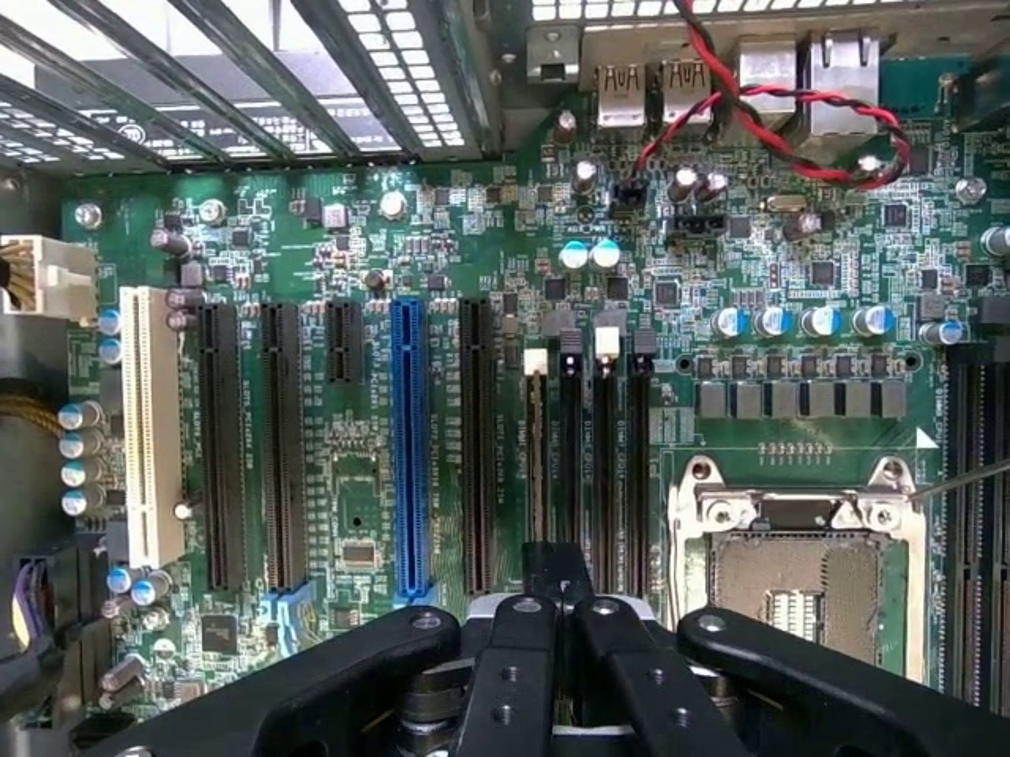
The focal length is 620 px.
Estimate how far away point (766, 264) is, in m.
0.186
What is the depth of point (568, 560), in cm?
14.7
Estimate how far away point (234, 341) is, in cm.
19.5
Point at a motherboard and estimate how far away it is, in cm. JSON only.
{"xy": [370, 379], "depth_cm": 19.6}
